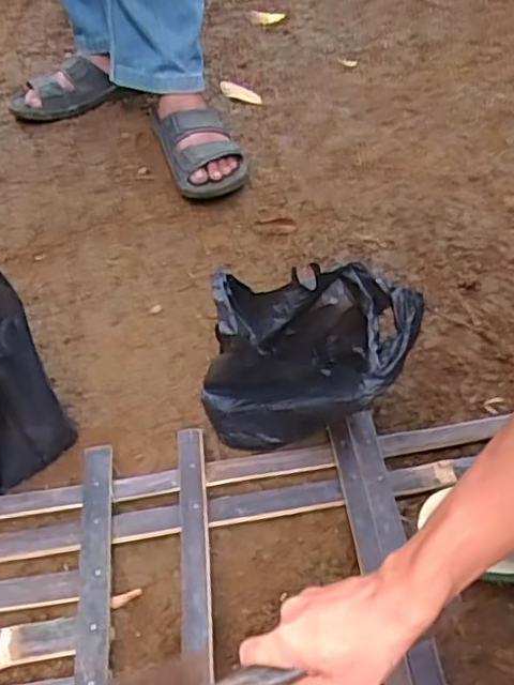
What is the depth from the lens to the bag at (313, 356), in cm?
70.5
